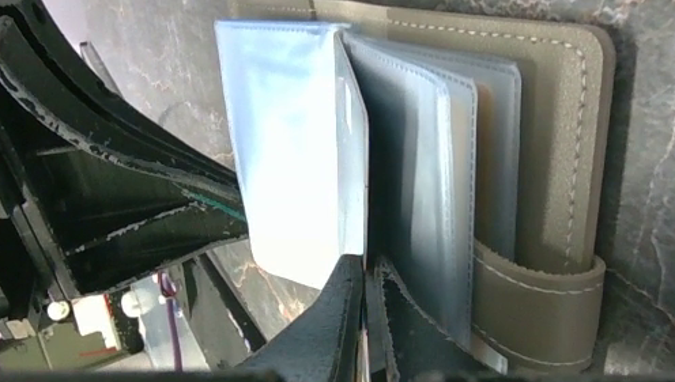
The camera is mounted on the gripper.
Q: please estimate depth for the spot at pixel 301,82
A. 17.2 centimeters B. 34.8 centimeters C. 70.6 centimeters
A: A.
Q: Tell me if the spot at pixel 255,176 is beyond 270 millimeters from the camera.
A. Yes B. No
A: B.
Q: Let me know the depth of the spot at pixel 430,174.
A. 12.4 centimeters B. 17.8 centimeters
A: A.
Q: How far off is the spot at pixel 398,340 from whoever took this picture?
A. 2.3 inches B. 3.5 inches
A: B.
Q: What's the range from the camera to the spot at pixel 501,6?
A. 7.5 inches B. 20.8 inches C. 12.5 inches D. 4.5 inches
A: D.
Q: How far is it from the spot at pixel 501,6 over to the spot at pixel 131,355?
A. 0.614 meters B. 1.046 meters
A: B.
